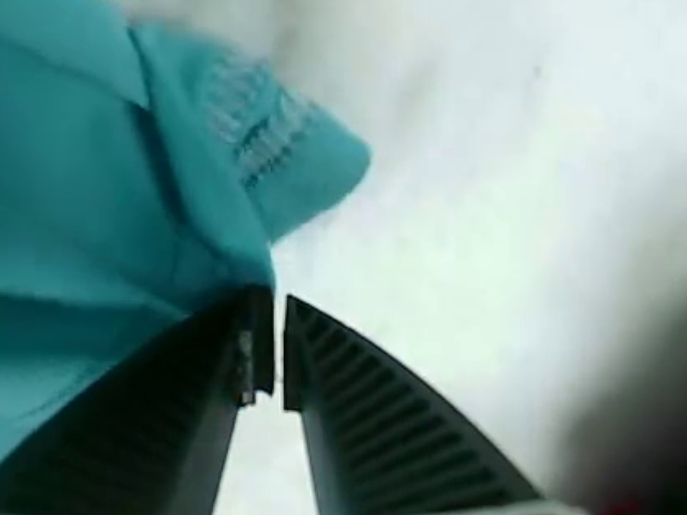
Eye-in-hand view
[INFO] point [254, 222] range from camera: 0.124 m
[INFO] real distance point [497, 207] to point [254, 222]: 0.041 m
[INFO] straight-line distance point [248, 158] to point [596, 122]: 0.056 m
